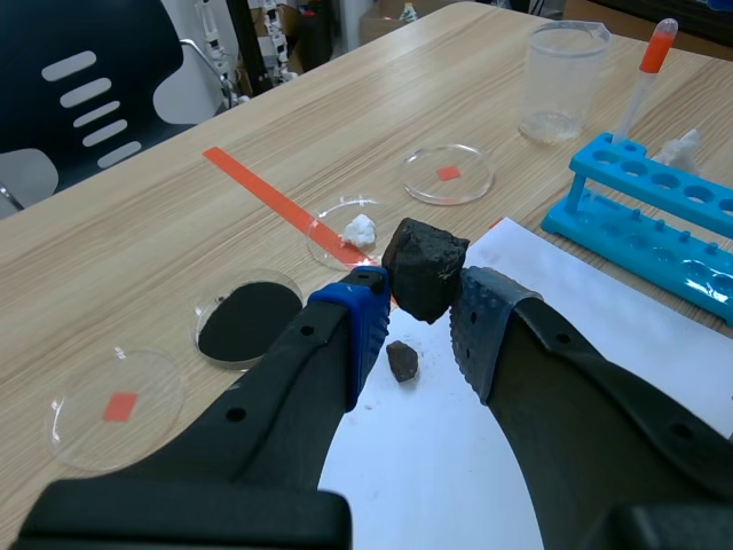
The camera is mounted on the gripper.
est. distance the spot at pixel (78, 57) to the spot at pixel (663, 372) (centimetres): 111.7
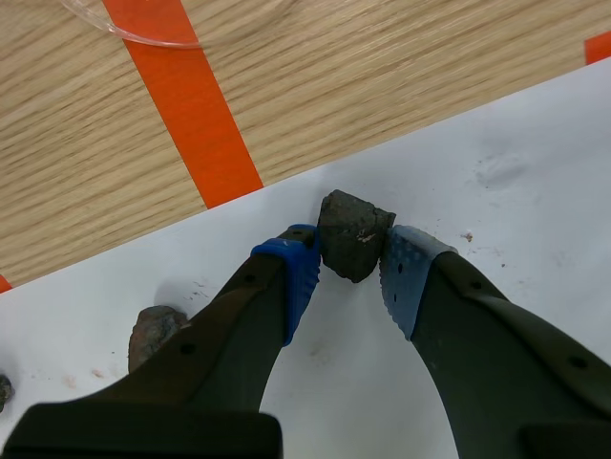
est. distance the spot at pixel (579, 153) to the spot at pixel (381, 275) (centimetres): 7.4
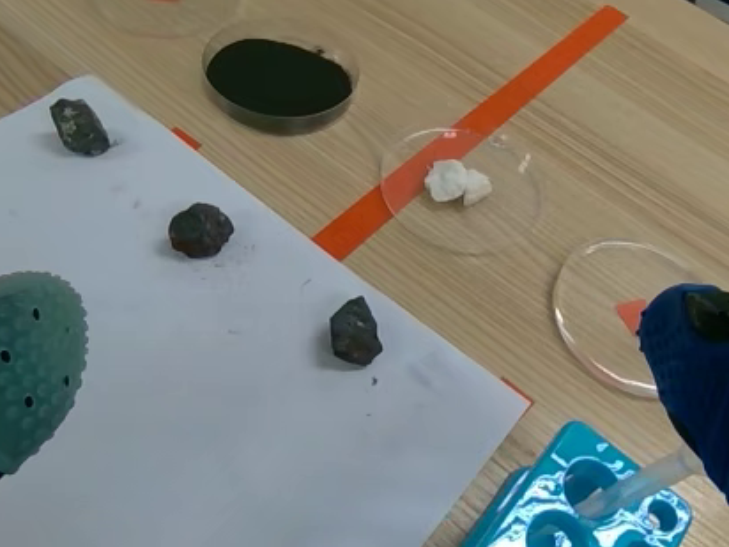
est. distance the spot at pixel (460, 337) to the spot at pixel (434, 4) (centimetres): 26.4
